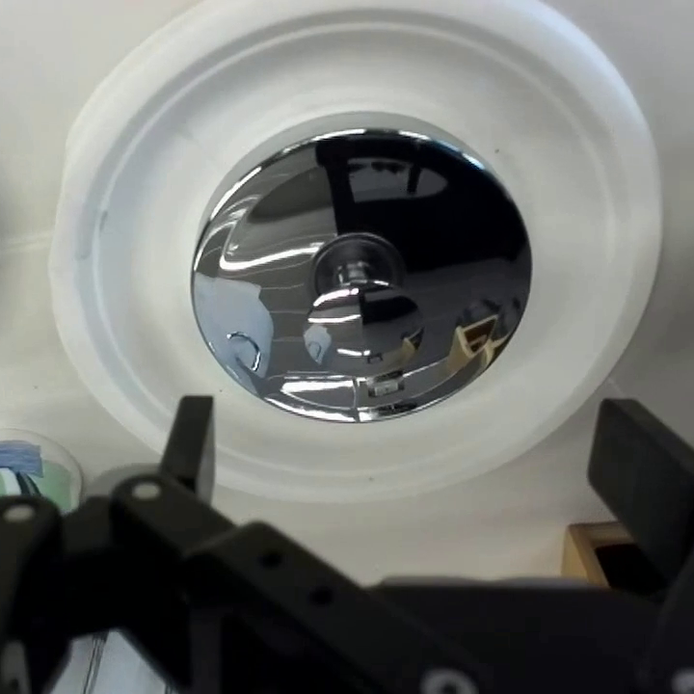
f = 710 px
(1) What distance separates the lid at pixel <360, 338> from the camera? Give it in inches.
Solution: 11.3 in
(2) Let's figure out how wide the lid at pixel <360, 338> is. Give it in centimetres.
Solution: 13.0 cm
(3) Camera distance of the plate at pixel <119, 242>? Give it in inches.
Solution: 10.6 in
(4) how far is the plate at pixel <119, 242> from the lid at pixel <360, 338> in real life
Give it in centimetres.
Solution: 10.2 cm
